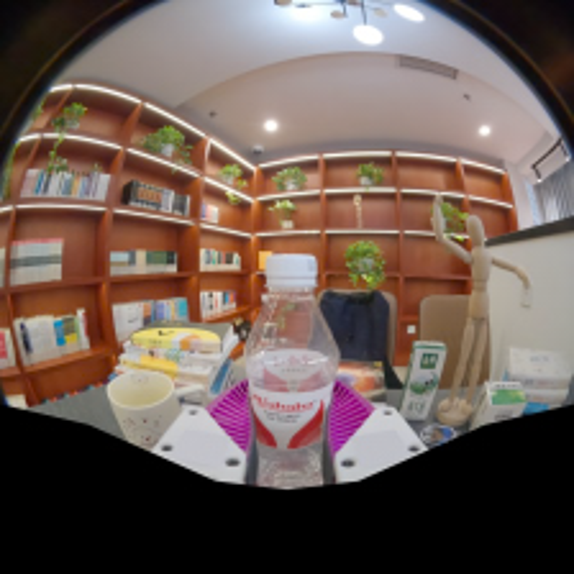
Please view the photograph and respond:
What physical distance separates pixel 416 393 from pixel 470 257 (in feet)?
0.716

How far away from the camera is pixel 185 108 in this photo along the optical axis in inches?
53.47

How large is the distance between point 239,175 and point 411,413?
2.411m

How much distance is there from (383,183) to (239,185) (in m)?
1.499

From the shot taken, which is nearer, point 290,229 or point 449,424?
point 449,424

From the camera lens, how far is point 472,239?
23.5cm

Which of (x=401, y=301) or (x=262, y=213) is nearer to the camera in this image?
(x=401, y=301)

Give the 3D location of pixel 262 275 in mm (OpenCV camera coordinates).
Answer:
(-303, -130, 2690)

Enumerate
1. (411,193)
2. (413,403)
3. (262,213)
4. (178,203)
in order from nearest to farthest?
(413,403)
(178,203)
(411,193)
(262,213)

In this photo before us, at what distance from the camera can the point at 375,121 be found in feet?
5.150

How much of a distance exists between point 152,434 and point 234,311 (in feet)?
7.521

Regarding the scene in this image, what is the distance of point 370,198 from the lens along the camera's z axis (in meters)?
2.093

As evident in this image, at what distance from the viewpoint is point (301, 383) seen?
10.0cm

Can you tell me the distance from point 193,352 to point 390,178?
2418mm

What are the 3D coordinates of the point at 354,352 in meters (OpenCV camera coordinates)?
(0.271, 0.267, 0.852)

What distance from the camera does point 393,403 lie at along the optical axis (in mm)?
338

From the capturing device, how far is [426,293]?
77.19 inches

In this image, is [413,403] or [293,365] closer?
[293,365]

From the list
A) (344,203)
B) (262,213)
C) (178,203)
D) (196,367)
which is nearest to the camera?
(196,367)

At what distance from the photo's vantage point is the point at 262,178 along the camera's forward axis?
8.212ft

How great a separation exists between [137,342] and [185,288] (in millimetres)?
1504

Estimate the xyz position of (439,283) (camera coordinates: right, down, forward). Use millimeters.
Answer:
(1547, -32, 1907)

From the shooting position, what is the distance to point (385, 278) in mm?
2074
